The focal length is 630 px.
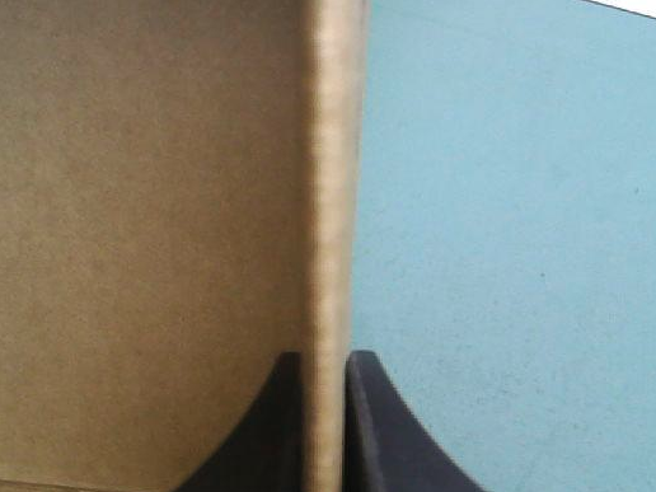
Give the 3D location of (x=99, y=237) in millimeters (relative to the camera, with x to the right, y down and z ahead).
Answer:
(-67, -3, 184)

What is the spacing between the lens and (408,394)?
36.7cm

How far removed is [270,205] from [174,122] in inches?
1.37

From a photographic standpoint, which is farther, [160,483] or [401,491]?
[160,483]

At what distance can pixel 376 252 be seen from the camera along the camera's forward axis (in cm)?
39.4

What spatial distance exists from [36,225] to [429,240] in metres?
0.26

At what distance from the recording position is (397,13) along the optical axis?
0.45m

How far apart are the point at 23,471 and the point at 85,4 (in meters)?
0.15

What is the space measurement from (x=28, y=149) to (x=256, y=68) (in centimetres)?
6.9

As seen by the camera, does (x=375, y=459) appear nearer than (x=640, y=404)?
Yes

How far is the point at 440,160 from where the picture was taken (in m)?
0.41

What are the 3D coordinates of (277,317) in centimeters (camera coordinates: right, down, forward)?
(-1.5, 2.1, 18.7)

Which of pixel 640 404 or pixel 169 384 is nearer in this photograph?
pixel 169 384

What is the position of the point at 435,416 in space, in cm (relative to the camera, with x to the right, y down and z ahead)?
(6.1, 9.7, 36.4)

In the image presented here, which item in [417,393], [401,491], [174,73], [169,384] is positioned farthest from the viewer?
[417,393]

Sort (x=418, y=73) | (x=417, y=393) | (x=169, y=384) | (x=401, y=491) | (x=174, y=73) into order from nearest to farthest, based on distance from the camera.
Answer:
(x=401, y=491)
(x=174, y=73)
(x=169, y=384)
(x=417, y=393)
(x=418, y=73)

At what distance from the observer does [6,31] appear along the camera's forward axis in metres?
0.17

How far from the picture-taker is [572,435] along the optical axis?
0.36m

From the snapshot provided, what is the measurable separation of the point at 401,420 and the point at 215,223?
10.3cm

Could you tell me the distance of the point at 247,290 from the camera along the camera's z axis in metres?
0.19

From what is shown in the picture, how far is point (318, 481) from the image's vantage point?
0.317ft

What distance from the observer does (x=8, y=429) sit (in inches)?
8.07

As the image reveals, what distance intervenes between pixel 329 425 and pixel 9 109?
0.14m
